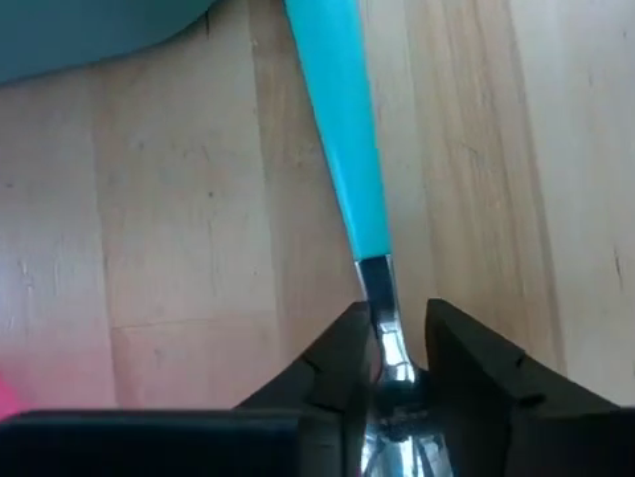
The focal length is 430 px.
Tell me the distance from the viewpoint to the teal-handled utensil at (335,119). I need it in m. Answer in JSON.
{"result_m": 0.101}
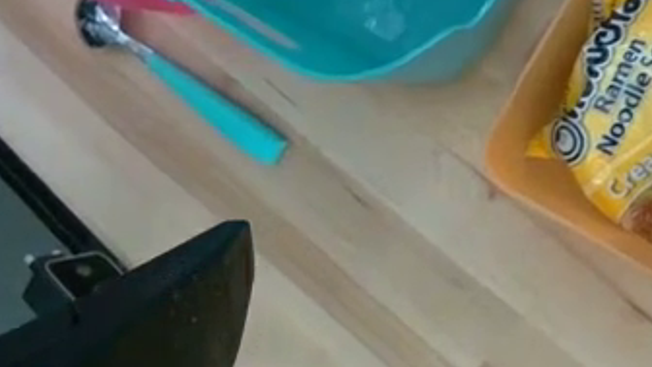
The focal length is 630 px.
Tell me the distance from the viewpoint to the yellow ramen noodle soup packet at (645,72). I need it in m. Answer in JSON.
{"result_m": 0.252}
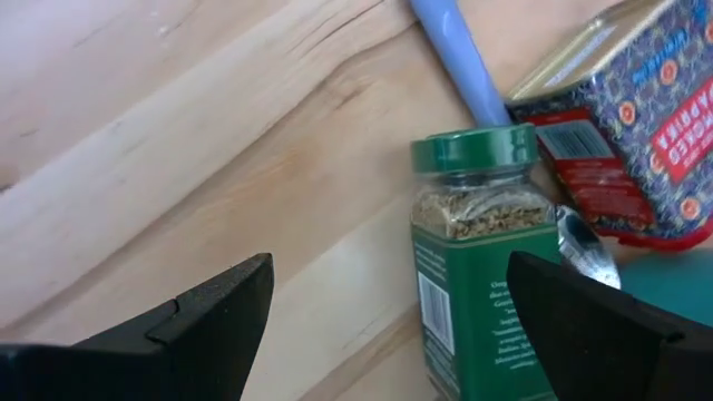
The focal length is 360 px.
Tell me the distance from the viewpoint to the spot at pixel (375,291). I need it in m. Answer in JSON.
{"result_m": 0.154}
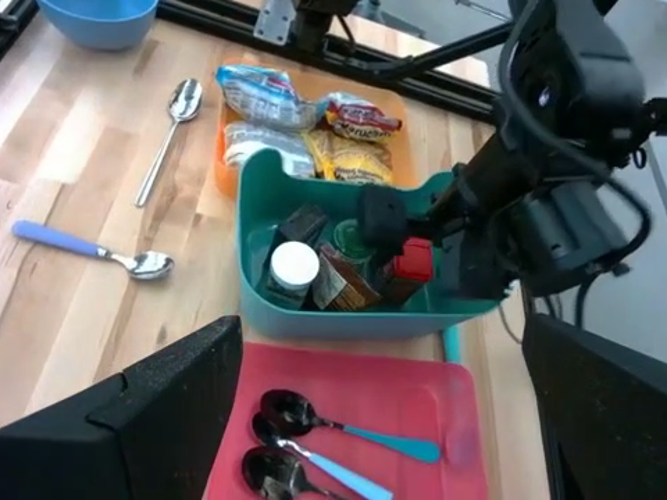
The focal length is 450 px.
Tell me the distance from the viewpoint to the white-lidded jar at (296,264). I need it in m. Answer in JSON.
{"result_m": 0.417}
